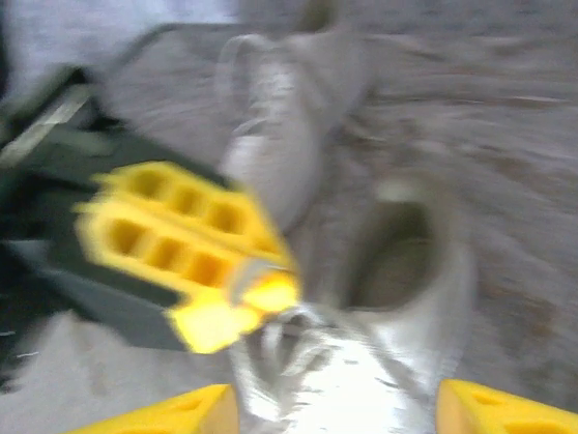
Q: From the fingertips, how far forward (along the gripper axis) is the shoe seen at (339,393)?
A) 8 centimeters
B) 4 centimeters
A: A
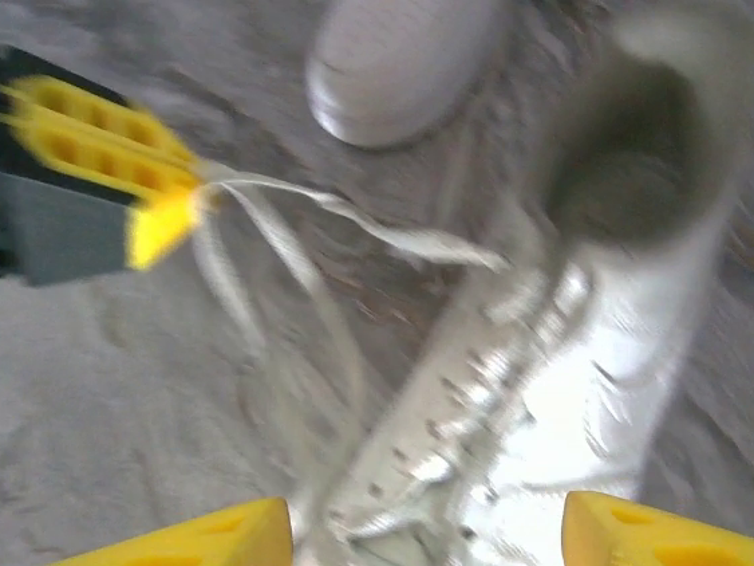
Q: From the fingertips, how far forward (along the gripper axis) is the shoe seen at (394,63)?
A) 3 centimeters
B) 6 centimeters
C) 12 centimeters
D) 23 centimeters
A: D
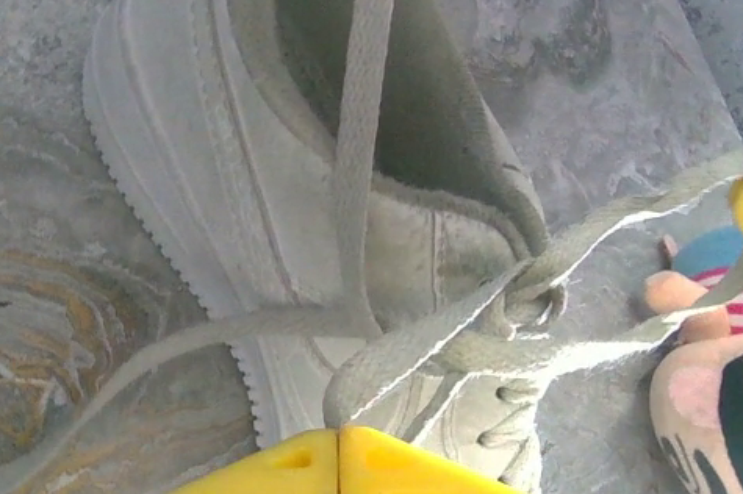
Q: From the fingertips, how far forward (along the gripper axis) is the striped plush toy seen at (734,391)?
A) 15 centimeters
B) 28 centimeters
A: A
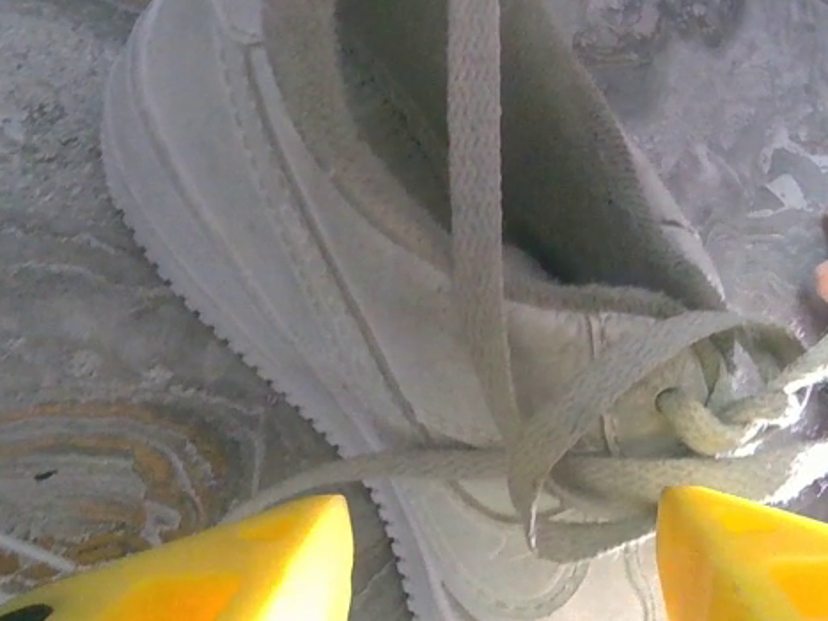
Q: From the fingertips, how far forward (along the gripper axis) is the shoe? A rough figure will do.
A: 4 centimeters
